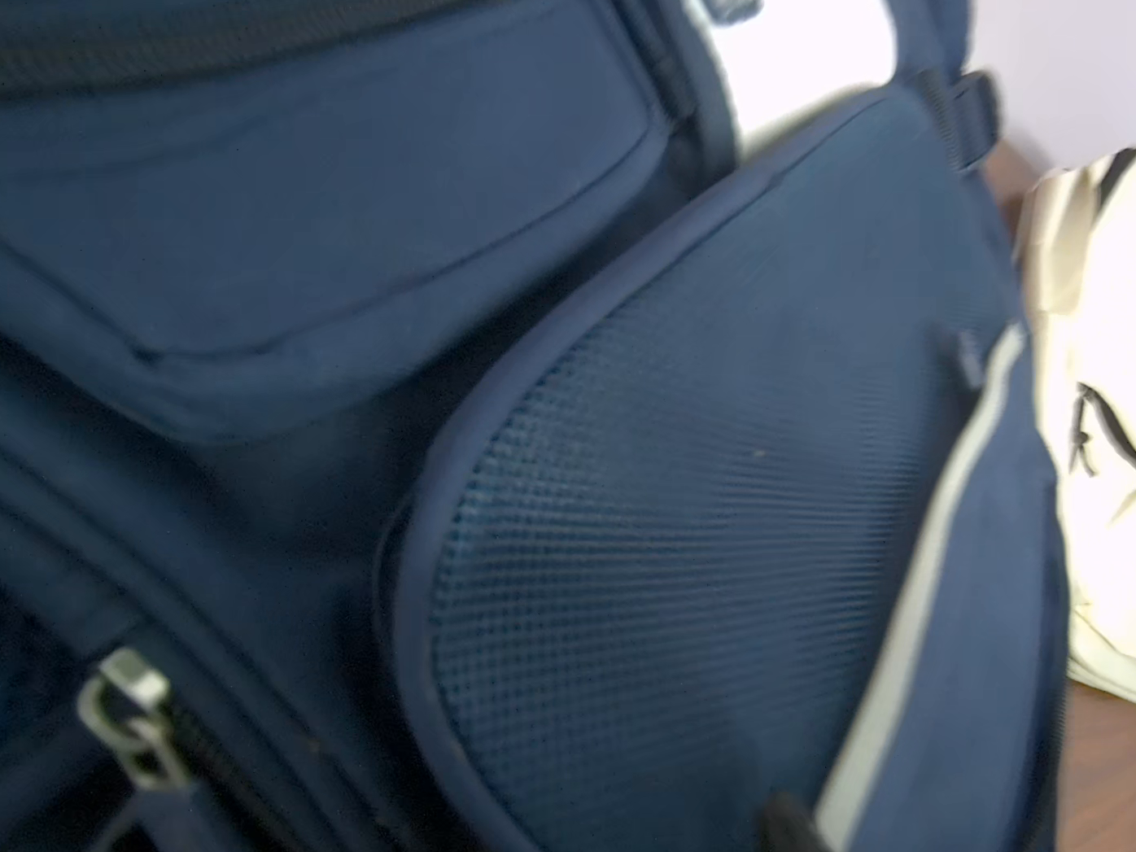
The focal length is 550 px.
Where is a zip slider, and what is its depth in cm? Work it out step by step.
Pixel: (136, 688)
Edges: (97, 667), (190, 779)
Size in the image = √((190 - 97)² + (779 - 667)²) = 146 px
Actual size ≈ 1.7 cm
Depth = focal length · actual size / size in the image = 550 · 1.7 / 146 = 6.4 cm
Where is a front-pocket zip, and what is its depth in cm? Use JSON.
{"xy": [185, 45], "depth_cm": 6.7}
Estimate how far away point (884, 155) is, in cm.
16.5
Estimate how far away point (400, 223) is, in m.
0.080
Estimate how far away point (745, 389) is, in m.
0.110
